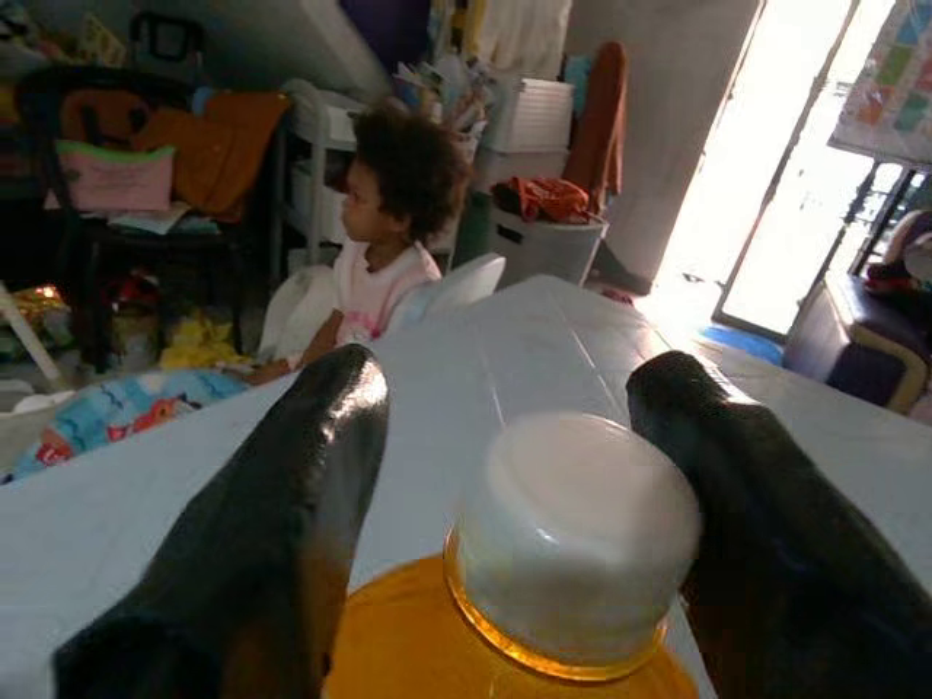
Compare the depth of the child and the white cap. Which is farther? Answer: In terms of distance to the camera, between the child and the white cap the larger belongs to the child.
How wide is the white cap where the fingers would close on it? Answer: The white cap is approximately 2.7 cm in width.
